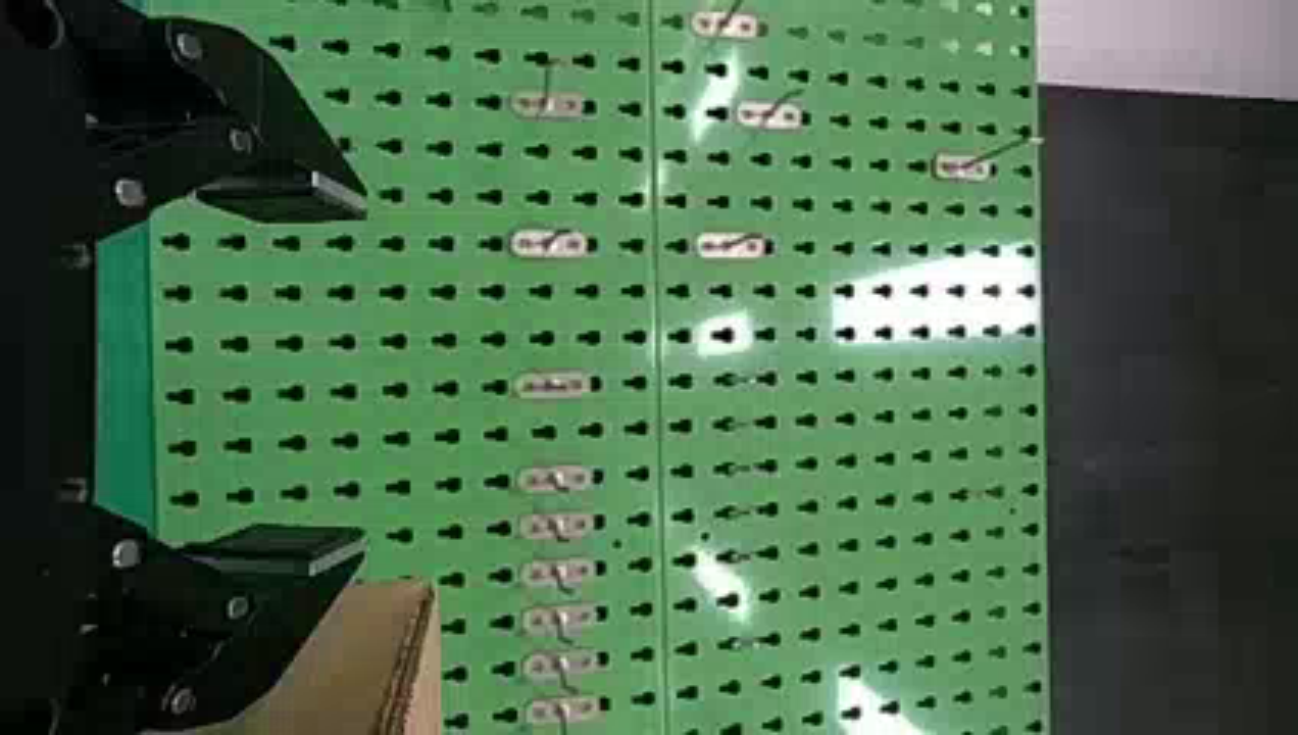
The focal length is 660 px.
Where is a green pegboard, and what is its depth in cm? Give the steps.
Location: (800, 430)
Endpoints: (154, 367), (1039, 367)
Size in pixels = 1039 − 154 = 885 px
Physical size ≈ 109.0 cm
Depth = focal length × physical size ÷ size in pixels = 660 × 109.0 ÷ 885 = 81.3 cm
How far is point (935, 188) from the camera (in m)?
0.873
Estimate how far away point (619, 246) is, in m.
0.795
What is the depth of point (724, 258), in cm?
81.8
